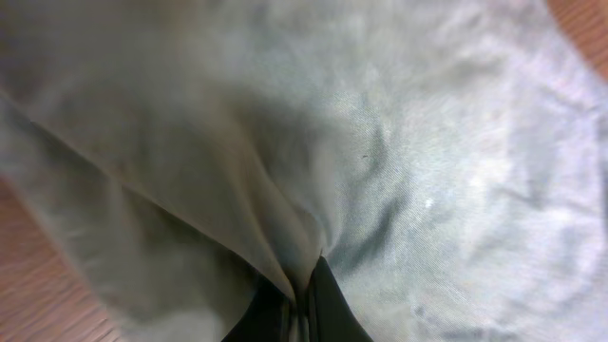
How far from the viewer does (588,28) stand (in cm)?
26.5

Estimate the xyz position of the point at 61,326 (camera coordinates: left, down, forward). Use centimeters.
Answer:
(9.2, 6.0, 11.7)

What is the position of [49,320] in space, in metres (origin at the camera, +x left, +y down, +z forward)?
(0.096, 0.058, 0.117)

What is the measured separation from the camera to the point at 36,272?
0.117 metres

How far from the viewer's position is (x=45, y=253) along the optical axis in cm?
11.8

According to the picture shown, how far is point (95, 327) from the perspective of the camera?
0.120 metres

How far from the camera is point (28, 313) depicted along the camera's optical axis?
0.377 feet

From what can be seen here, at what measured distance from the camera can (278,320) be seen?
6.6 cm

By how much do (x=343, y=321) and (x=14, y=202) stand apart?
0.427 ft

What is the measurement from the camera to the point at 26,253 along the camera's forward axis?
0.382 feet

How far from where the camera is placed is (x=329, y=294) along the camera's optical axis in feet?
0.229

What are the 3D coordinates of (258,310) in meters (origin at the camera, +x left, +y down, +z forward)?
(0.009, 0.029, 0.062)

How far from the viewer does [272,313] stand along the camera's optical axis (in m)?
0.063
